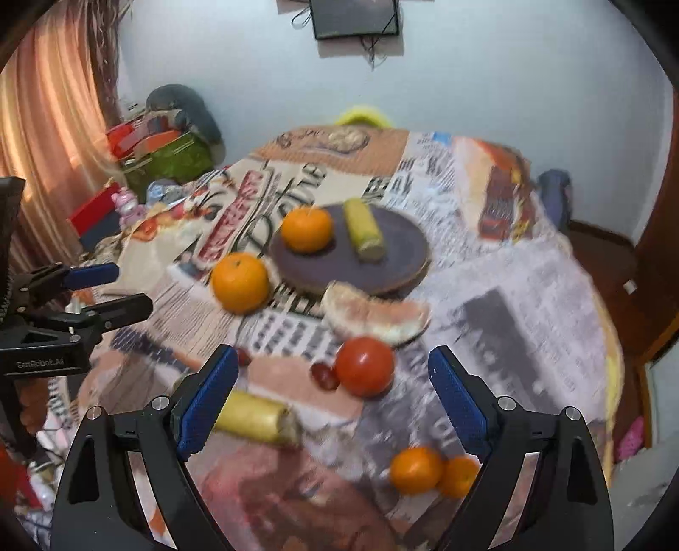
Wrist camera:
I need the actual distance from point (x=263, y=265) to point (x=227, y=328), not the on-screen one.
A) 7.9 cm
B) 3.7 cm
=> A
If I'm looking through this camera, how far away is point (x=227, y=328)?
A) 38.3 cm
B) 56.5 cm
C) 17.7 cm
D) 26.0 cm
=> D
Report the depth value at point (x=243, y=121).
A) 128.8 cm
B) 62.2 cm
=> A
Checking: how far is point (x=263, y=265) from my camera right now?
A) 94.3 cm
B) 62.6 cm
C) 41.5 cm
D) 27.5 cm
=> D
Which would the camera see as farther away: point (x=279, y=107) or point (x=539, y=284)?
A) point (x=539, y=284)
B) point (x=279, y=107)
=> B
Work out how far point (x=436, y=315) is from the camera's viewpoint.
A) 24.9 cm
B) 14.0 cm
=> A
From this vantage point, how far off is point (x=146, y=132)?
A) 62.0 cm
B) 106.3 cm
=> B
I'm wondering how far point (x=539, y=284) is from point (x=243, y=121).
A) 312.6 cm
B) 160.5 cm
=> B
